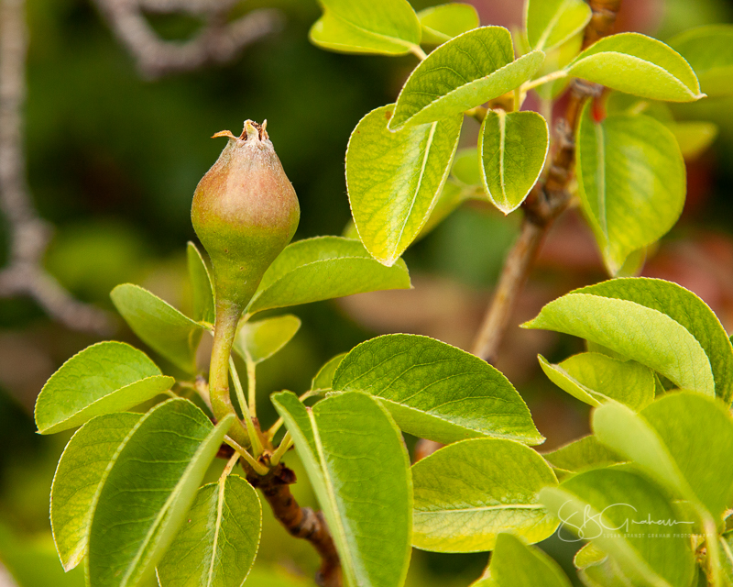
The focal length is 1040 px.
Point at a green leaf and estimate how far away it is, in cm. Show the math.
Pixel: (436, 389)
Edges: (344, 358), (542, 438)
Size in pixels = sqrt((542 - 344)^2 + (438 - 358)^2) = 214 px
Actual size ≈ 4.4 cm
Depth = focal length * actual size / size in pixels = 1040 * 4.4 / 214 = 21.4 cm
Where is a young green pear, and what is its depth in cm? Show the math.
Pixel: (240, 238)
Edges: (229, 434), (254, 123)
Size in pixels = sqrt((254 - 229)^2 + (434 - 123)^2) = 312 px
Actual size ≈ 6.5 cm
Depth = focal length * actual size / size in pixels = 1040 * 6.5 / 312 = 21.7 cm
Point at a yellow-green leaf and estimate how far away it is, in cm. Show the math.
Pixel: (629, 182)
Edges: (621, 266), (623, 114)
Size in pixels = sqrt((623 - 621)^2 + (266 - 114)^2) = 152 px
Actual size ≈ 4.0 cm
Depth = focal length * actual size / size in pixels = 1040 * 4.0 / 152 = 27.4 cm
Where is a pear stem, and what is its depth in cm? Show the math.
Pixel: (222, 367)
Edges: (220, 299), (229, 435)
Size in pixels = sqrt((229 - 220)^2 + (435 - 299)^2) = 136 px
Actual size ≈ 3.0 cm
Depth = focal length * actual size / size in pixels = 1040 * 3.0 / 136 = 22.9 cm
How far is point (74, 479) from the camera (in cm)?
22.2
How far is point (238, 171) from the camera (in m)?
0.216
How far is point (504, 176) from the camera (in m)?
0.233
